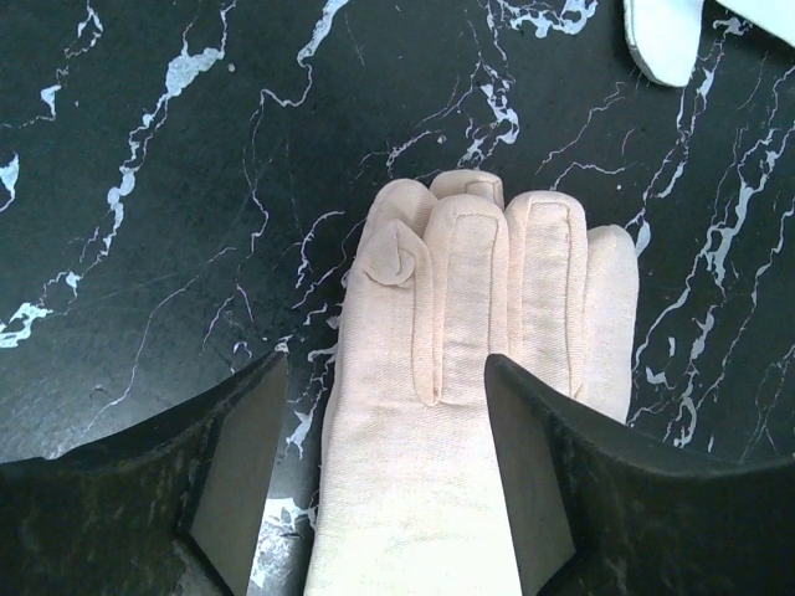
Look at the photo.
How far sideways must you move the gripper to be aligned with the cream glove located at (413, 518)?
12 mm right
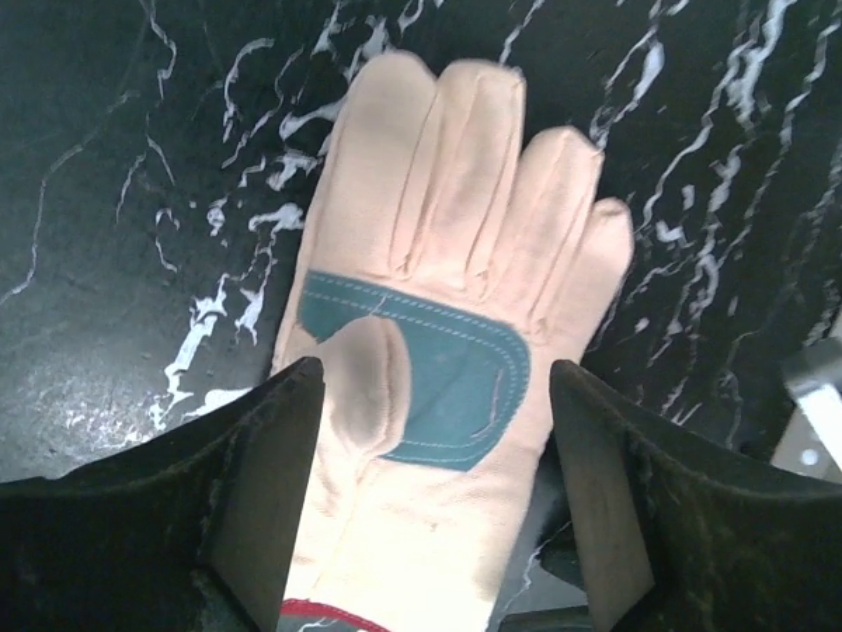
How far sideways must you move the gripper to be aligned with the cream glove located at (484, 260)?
19 mm right
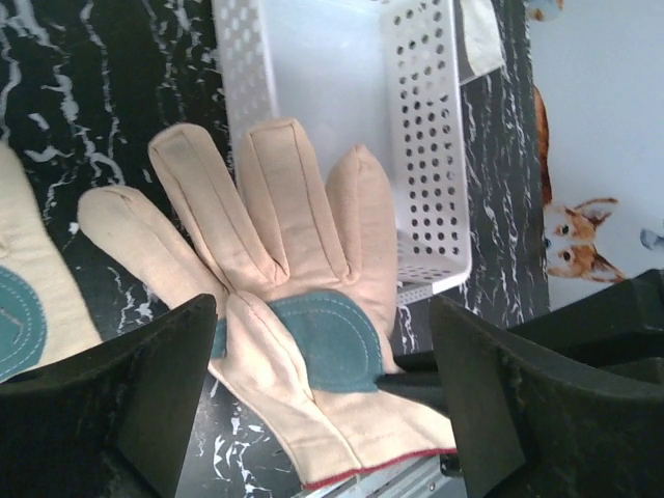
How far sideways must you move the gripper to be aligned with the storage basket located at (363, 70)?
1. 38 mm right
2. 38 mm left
1
